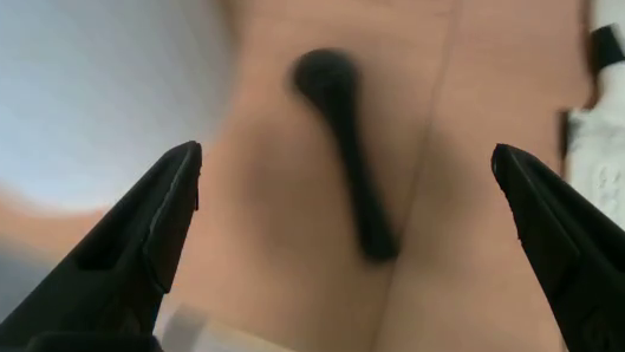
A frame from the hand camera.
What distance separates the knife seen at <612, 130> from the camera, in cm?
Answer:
Close to 22.3 cm.
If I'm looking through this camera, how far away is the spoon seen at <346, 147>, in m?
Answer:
The camera is 0.222 m from the spoon seen at <346, 147>.
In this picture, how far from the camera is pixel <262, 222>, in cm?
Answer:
Approximately 21.1 cm.
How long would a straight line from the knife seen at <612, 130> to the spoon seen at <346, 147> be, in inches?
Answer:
It's about 6.3 in.
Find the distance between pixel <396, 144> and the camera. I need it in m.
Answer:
Around 0.232 m.
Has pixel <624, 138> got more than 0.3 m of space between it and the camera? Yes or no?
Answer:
no
